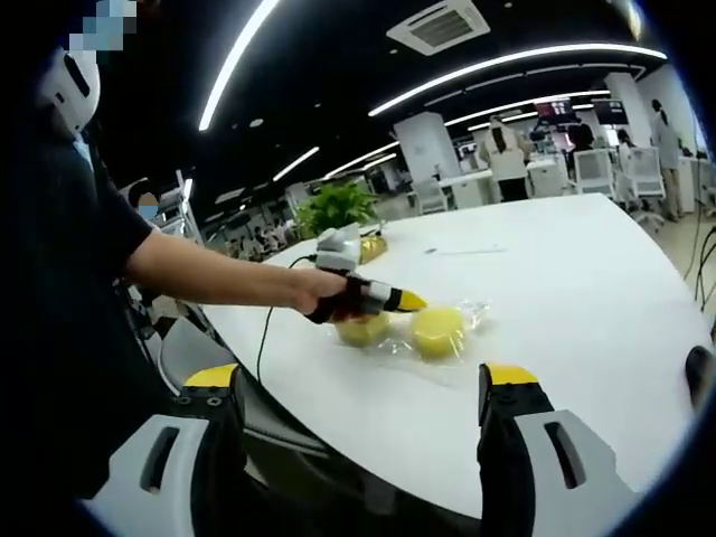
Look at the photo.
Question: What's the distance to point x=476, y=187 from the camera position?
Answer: ~2.80 meters

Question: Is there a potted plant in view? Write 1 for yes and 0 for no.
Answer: 1

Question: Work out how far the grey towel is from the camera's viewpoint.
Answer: not found

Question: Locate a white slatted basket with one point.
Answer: no white slatted basket in this image

